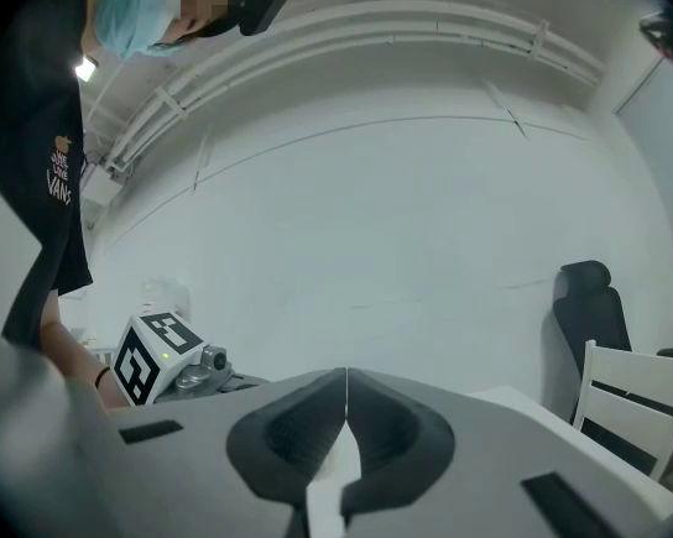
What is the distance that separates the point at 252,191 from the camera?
1.087m

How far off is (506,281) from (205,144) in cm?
243.3

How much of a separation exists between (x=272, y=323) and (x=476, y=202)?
3.862 feet

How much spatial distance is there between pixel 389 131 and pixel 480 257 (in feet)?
2.850

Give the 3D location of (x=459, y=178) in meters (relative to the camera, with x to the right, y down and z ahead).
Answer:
(0.618, -0.469, 0.783)

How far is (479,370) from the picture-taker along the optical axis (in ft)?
2.012

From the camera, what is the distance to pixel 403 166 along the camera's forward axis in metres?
0.868

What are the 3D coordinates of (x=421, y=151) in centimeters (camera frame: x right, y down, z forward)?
(44.9, -64.7, 86.1)

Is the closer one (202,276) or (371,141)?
(371,141)

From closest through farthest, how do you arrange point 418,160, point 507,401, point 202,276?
point 507,401 → point 418,160 → point 202,276

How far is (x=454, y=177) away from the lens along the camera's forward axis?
791mm

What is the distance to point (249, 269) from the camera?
38.69 inches

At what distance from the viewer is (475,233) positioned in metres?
0.723

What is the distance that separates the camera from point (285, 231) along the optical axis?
0.964 m

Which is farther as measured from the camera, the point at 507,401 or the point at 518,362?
the point at 518,362

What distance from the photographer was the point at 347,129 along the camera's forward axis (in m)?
1.007

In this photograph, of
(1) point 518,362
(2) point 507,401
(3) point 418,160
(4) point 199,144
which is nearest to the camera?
(2) point 507,401

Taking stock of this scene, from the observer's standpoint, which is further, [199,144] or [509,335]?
[199,144]

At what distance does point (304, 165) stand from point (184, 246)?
40.70 inches

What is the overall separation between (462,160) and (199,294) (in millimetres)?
1734

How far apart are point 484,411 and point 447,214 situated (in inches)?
35.84

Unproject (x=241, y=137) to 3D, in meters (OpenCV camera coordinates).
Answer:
(-0.777, -1.053, 1.262)

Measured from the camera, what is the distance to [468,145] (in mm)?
801
